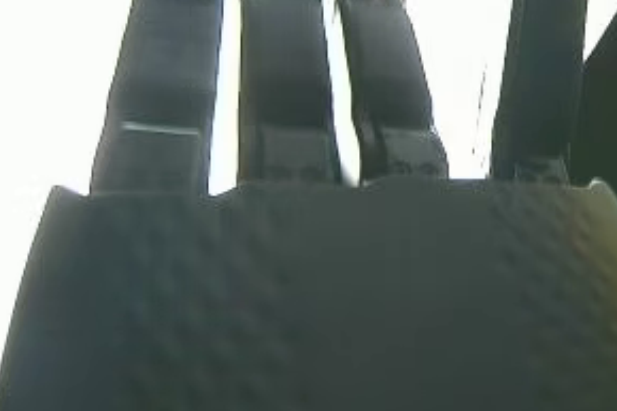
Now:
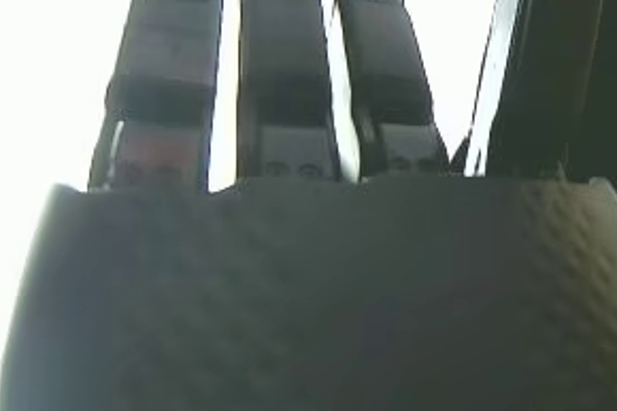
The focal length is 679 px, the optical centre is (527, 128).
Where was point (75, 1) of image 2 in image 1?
out of view
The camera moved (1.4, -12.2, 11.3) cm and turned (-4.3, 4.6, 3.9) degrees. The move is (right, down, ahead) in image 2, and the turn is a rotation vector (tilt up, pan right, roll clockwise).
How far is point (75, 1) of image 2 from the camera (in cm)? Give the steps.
Match in image 1: out of view, so can't triangulate
Depth by eye ≈ 28.3 cm
